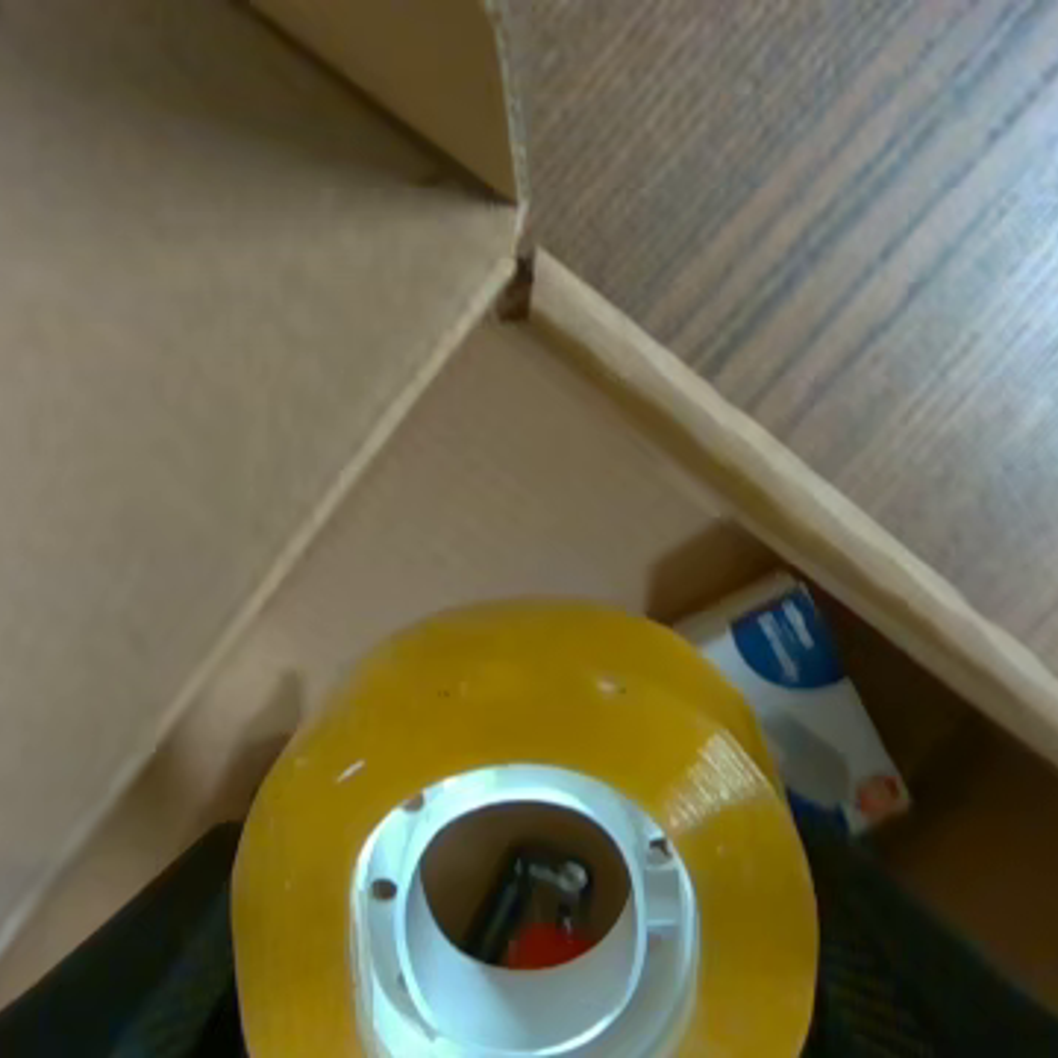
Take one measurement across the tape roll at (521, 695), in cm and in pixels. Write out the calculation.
Physical span ≈ 4.4 cm
Edges: (244, 831), (791, 827)
Span in the image = √((791 - 244)² + (831 - 827)²) = 547 px
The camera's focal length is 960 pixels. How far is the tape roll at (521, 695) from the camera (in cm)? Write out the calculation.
Distance = focal length · physical span / span in the image = 960 · 4.4 / 547 = 7.7 cm
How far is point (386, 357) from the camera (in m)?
0.077
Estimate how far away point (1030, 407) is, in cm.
18.5
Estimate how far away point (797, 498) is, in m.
0.082
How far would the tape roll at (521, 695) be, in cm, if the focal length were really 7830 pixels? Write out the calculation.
Distance = focal length · physical span / span in the image = 7830 · 4.4 / 547 = 63.0 cm
